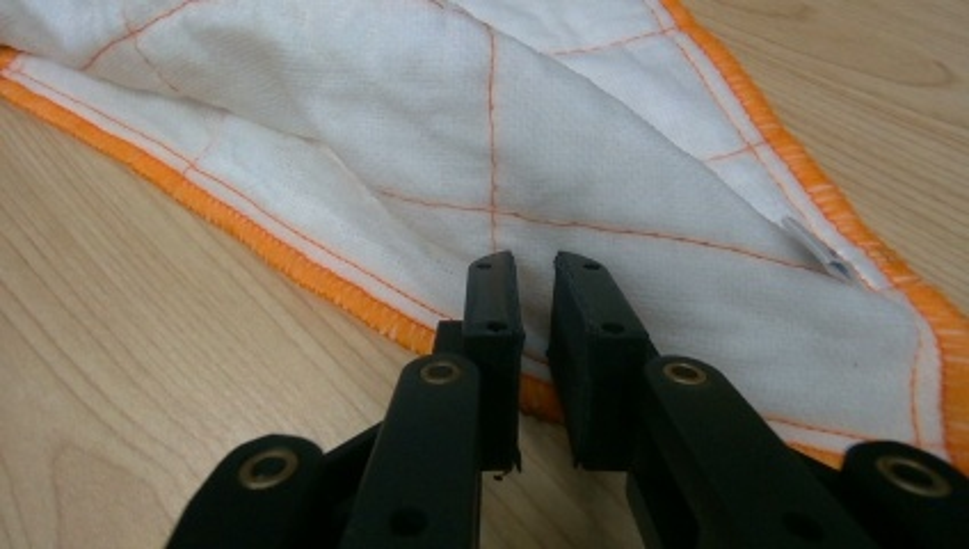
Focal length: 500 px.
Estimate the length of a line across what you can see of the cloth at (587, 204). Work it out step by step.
Physical size ~ 23.7 cm
Edge pixels: (43, 117), (887, 252)
Size in pixels = sqrt((887 - 43)**2 + (252 - 117)**2) = 855 px
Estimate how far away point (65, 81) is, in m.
0.158
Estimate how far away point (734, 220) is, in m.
0.096
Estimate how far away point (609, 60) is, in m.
0.145
